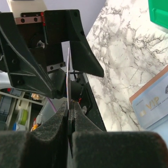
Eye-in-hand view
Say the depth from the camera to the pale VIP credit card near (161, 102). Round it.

~25 centimetres

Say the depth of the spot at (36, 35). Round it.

~22 centimetres

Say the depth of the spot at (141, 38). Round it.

~35 centimetres

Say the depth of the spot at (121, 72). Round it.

~38 centimetres

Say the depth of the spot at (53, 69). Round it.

~26 centimetres

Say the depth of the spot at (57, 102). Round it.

~71 centimetres

